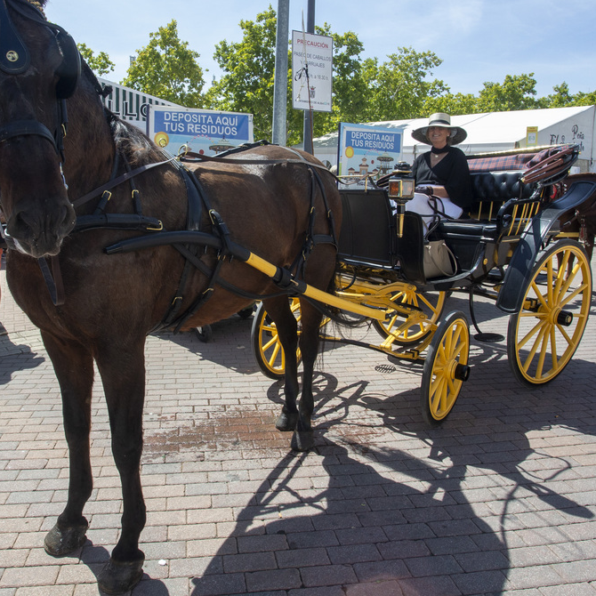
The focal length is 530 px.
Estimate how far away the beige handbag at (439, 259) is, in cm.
439.8
